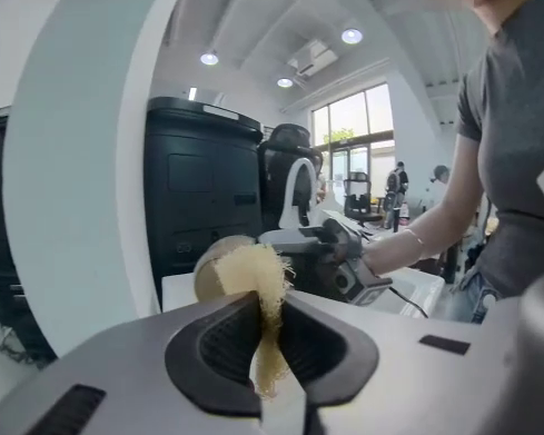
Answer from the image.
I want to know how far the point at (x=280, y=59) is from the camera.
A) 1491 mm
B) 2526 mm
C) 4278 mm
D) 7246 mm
C
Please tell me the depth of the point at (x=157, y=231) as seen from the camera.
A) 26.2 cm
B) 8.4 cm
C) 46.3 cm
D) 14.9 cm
C
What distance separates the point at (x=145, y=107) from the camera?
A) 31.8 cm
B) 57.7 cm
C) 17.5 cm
A
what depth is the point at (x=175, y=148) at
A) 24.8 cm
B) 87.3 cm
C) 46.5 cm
C
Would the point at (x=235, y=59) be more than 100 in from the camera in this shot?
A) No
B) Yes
B
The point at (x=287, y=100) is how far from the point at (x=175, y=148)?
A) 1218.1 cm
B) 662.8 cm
B
